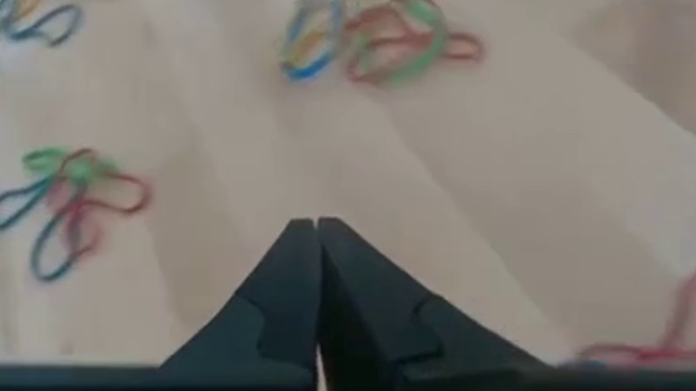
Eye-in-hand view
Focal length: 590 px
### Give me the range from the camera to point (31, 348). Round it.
0.30 m

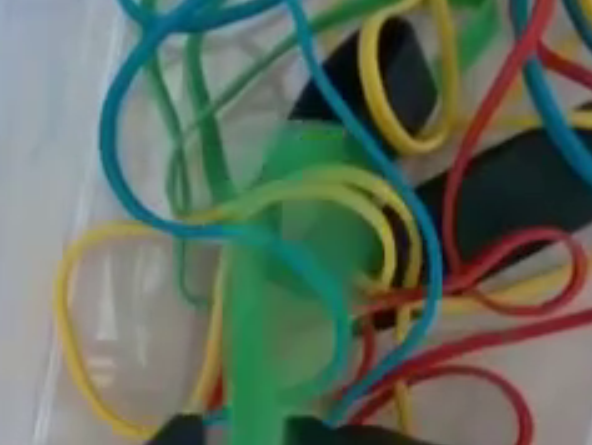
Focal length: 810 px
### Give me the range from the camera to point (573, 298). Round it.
0.17 m

